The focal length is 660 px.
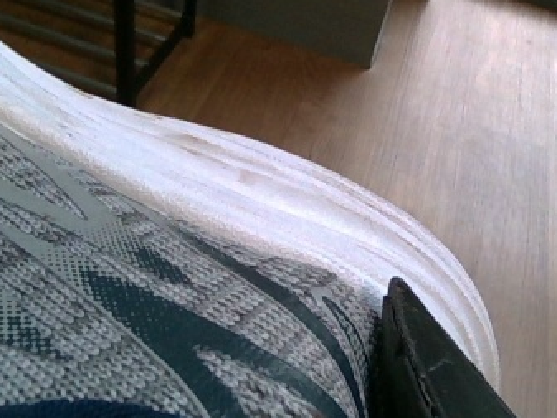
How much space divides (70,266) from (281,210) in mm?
60

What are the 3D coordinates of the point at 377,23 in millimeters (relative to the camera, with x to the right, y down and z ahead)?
(137, -256, 889)

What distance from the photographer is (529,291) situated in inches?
28.11

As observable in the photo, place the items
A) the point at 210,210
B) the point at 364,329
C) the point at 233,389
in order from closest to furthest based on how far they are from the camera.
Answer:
the point at 233,389, the point at 364,329, the point at 210,210

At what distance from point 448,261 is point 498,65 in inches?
36.49

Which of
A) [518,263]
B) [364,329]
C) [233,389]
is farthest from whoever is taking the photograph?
[518,263]

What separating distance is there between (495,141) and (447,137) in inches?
2.74

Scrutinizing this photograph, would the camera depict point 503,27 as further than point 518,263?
Yes

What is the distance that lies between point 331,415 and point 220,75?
807 mm

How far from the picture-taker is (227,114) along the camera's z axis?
80.4 cm

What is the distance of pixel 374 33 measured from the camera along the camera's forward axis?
0.899 meters

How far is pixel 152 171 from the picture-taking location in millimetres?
126

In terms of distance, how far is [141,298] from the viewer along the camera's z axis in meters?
0.073

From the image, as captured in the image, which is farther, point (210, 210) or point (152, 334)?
point (210, 210)

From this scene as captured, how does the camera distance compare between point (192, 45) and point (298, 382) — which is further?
point (192, 45)

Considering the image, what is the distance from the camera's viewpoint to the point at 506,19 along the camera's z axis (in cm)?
107.9

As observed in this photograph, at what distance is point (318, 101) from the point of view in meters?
0.854

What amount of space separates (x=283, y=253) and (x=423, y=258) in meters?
0.043

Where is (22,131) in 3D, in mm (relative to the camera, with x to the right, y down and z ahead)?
(-47, -14, 122)

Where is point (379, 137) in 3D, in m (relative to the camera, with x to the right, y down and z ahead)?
(0.129, -0.091, 0.831)

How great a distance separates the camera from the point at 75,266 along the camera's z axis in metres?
0.074

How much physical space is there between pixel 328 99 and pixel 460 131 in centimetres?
18.2

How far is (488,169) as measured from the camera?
82.8cm
